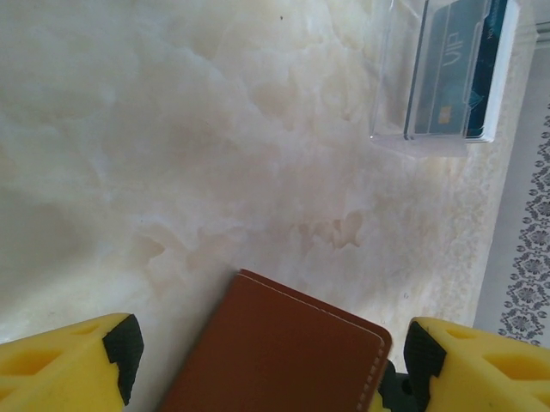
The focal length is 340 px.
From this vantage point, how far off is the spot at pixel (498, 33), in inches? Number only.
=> 7.7
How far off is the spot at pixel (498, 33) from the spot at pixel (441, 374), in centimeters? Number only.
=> 20.7
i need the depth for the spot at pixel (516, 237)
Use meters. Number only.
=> 0.692
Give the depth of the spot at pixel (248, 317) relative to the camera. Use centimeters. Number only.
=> 14.5
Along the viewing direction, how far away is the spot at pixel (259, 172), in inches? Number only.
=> 6.5
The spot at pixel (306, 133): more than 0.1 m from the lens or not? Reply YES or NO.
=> YES
